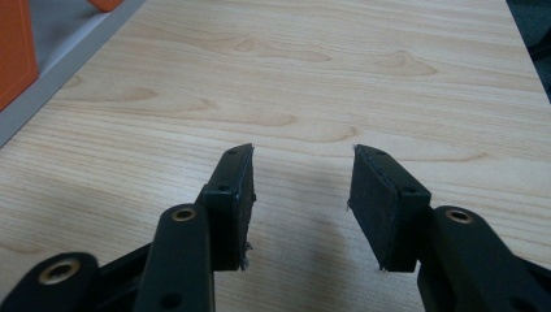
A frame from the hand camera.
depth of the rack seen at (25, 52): 145 mm
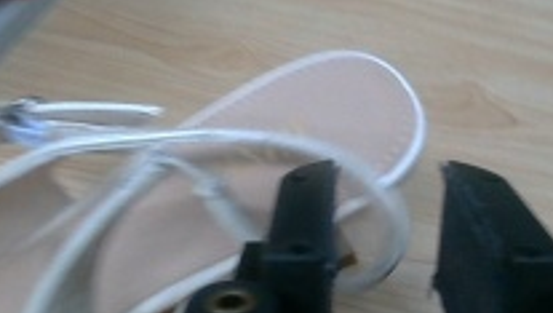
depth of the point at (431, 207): 208 mm
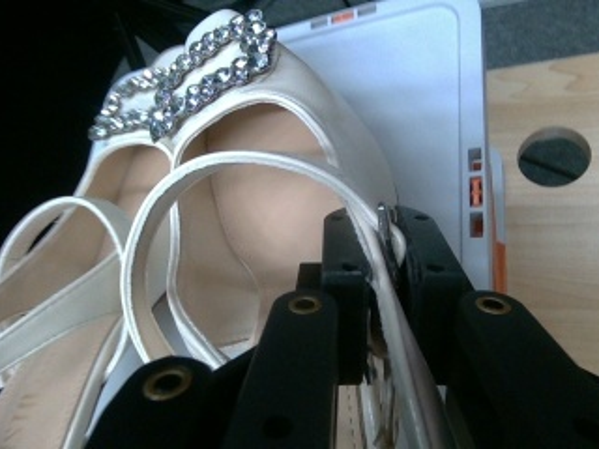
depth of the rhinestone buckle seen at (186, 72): 189 mm
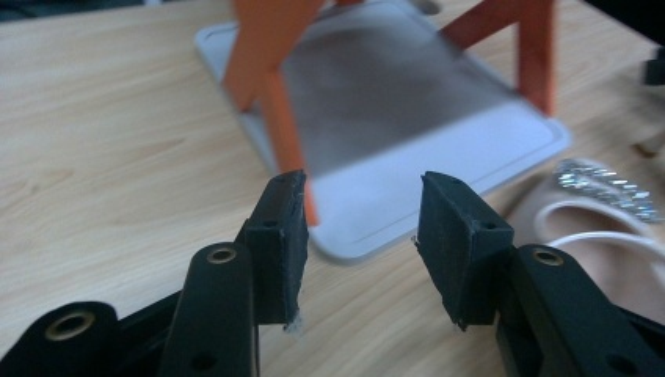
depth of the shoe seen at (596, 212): 202 mm
